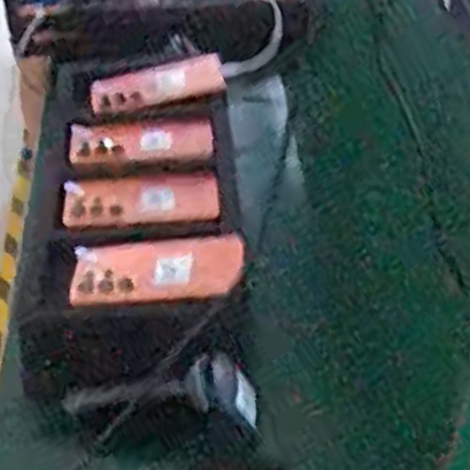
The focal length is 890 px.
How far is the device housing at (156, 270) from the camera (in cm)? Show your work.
Endpoints: (70, 280), (245, 264)
Actual size ≈ 17.3 cm
Apparent size = √((245 − 70)² + (280 − 264)²) = 176 px
Depth = focal length × actual size / apparent size = 890 × 17.3 / 176 = 87.5 cm
